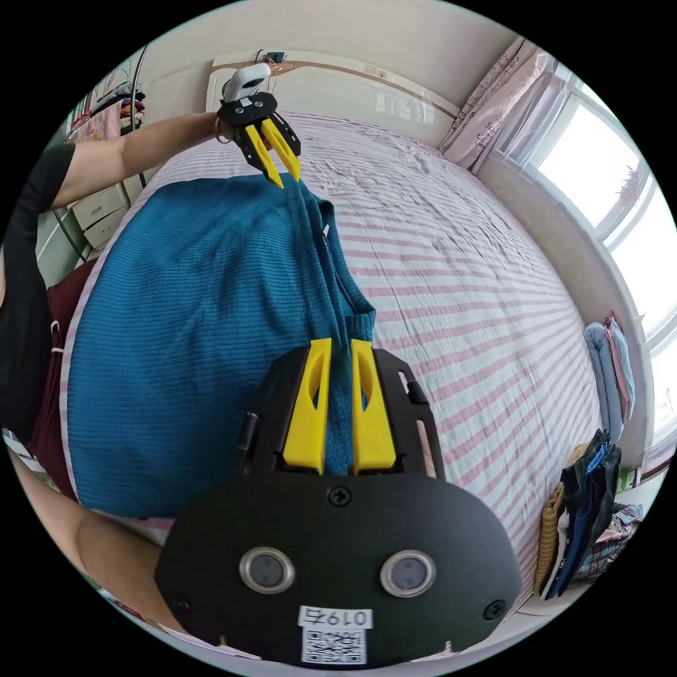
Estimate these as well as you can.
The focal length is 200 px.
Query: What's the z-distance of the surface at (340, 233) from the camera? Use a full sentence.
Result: Seen from the camera, the surface at (340, 233) lies at a depth of 30.9 centimetres.
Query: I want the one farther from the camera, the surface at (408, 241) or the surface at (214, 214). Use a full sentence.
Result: Depth comparison of the surface at (408, 241) and the surface at (214, 214): the farther is the surface at (408, 241).
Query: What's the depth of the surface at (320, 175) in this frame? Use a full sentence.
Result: The scene depth at the surface at (320, 175) is 43.1 centimetres.
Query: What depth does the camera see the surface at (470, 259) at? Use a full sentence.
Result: Relative to the camera, the surface at (470, 259) sits at a depth of 39.9 centimetres.
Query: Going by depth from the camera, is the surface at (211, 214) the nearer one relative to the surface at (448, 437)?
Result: no
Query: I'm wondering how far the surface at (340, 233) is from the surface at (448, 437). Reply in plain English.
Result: Straight-line distance, the surface at (448, 437) to the surface at (340, 233): 34.7 centimetres.
